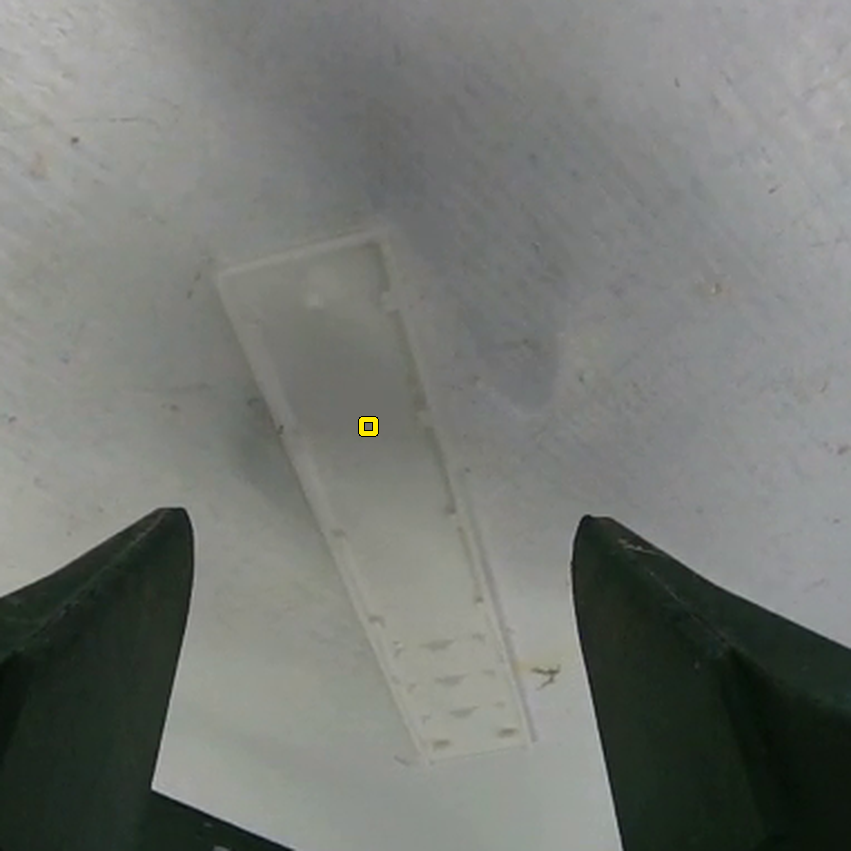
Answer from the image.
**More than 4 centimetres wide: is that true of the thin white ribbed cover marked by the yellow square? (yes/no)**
No.

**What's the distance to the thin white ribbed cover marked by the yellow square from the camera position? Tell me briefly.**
About 16.4 centimetres.

